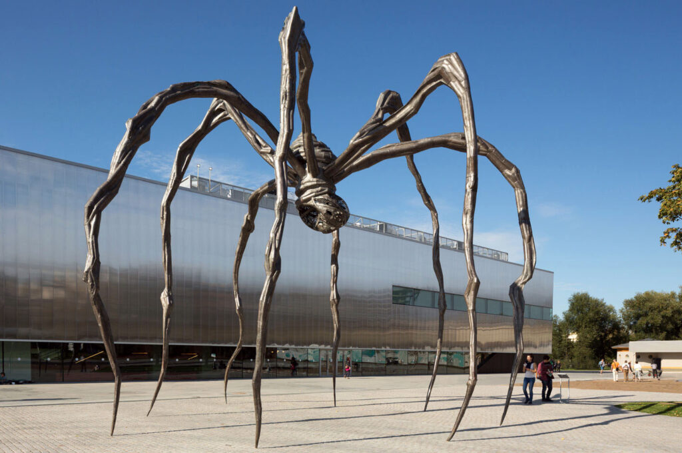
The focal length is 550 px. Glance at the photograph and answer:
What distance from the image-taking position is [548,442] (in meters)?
7.90

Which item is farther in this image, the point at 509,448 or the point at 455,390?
the point at 455,390

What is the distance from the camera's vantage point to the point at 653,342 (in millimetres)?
55625

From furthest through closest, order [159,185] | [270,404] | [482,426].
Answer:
[159,185] → [270,404] → [482,426]

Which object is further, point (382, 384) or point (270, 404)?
point (382, 384)

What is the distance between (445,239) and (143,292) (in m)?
22.1

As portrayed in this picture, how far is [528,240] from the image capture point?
7969mm

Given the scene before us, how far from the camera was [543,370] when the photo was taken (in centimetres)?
1595

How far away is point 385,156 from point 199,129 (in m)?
2.85

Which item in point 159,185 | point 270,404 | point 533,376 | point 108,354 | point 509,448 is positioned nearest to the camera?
point 108,354

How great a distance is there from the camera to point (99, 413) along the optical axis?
1055 centimetres

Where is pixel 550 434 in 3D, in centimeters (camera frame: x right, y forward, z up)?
(336, 882, -332)

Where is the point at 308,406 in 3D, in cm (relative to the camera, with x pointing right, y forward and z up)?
(-72, 1225, -401)

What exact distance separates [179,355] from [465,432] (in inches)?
738

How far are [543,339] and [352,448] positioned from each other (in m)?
42.4

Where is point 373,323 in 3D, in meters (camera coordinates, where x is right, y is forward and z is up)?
(1.95, 32.56, -5.73)

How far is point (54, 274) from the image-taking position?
2092cm

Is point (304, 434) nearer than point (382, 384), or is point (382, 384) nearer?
point (304, 434)

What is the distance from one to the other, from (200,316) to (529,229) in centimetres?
1961

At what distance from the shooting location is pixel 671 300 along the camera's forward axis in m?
68.8

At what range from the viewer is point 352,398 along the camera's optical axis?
1538 centimetres

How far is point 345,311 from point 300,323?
3503 mm

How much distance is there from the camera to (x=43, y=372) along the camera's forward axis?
21.1m
